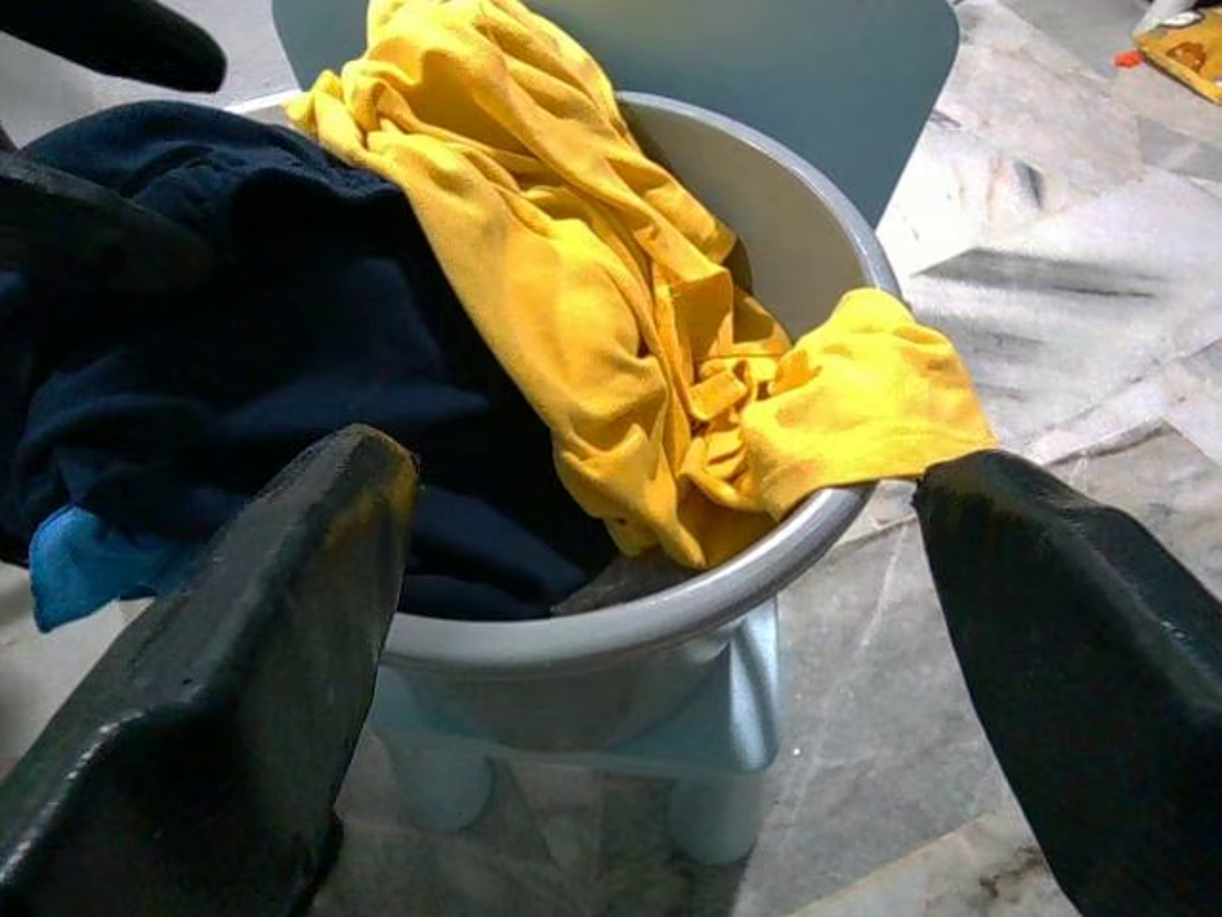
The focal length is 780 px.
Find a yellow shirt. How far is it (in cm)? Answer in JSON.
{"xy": [573, 249], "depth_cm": 32.1}
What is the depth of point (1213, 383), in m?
1.037
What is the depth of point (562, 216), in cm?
35.0
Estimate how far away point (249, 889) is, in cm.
6.5
